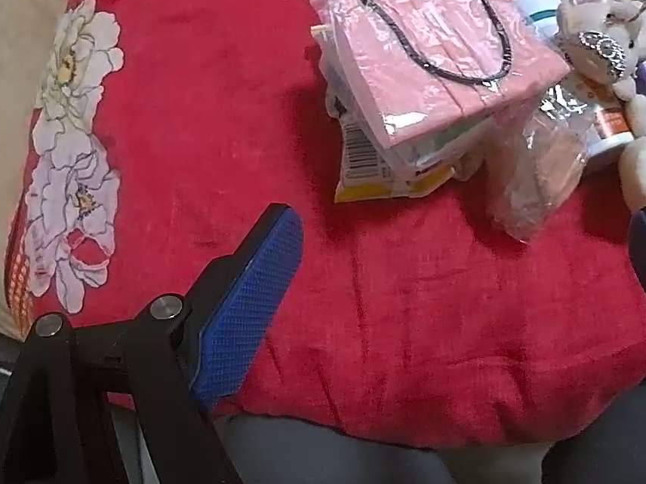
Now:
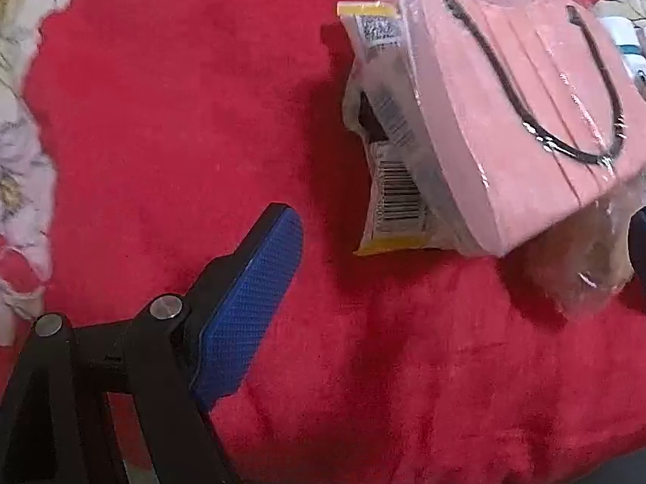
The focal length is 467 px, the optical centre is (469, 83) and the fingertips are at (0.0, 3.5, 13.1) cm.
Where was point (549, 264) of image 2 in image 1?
[493, 193]
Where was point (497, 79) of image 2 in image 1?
[397, 41]
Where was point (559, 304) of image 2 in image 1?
[507, 227]
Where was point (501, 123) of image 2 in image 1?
[400, 71]
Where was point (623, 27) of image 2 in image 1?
out of view
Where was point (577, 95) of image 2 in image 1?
[469, 41]
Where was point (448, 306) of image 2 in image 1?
[415, 241]
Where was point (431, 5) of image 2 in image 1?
[347, 1]
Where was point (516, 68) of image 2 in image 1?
[415, 31]
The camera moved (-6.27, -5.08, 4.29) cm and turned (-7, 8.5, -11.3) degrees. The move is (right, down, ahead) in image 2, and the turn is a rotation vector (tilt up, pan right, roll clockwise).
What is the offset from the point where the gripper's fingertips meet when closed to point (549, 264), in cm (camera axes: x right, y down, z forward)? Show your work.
Match in image 1: (493, 193)
Lens distortion: small
With the camera's turn undone = (493, 193) rotated by (7, -8.5, 11.3) degrees = (408, 131)
Disparity in x = 408 - 549 = -141 px
Pixels from centre = 408 - 469 = -61 px
Depth = (focal length · move right - pixels from centre · move ahead) / disparity = (467 · (-6.27) - (-61) · 4.29) / (-141) = (-2928.09 - (-261.69)) / (-141) = -2666.4 / (-141) = 18.9 cm
Right of the camera ≈ 3.5 cm
Down from the camera ≈ 7.8 cm
Offset = (right, down, depth) - fingertips = (3.5, 7.8, 18.9) - (0.0, 3.5, 13.1) = (3.5, 4.3, 5.8) cm
Between the fingers? no
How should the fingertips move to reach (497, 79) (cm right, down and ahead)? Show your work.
Match in image 1: (397, 41)
Lens distortion: small
With the camera's turn undone = (397, 41) rotated by (7, -8.5, 11.3) degrees = (338, -41)
Disparity in x = 338 - 497 = -159 px
Pixels from centre = 338 - 469 = -131 px
Depth = (focal length · move right - pixels from centre · move ahead) / disparity = (467 · (-6.27) - (-131) · 4.29) / (-159) = (-2928.09 - (-561.99)) / (-159) = -2366.1 / (-159) = 14.9 cm
Right of the camera = (x - centre x) · depth / focal length = (497 - 469) · 14.9 / 467 = 0.9 cm
Down from the camera = (y - centre y) · depth / focal length = (79 - 83) · 14.9 / 467 = -0.1 cm
Offset = (right, down, depth) - fingertips = (0.9, -0.1, 14.9) - (0.0, 3.5, 13.1) = (0.9, -3.6, 1.8) cm
Between the fingers? no
